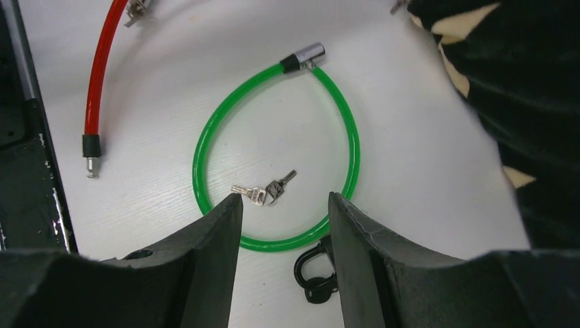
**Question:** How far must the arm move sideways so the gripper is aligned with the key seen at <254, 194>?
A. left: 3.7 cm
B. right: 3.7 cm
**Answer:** A

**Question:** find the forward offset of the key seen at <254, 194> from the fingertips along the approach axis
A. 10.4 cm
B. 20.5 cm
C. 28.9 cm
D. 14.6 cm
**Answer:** A

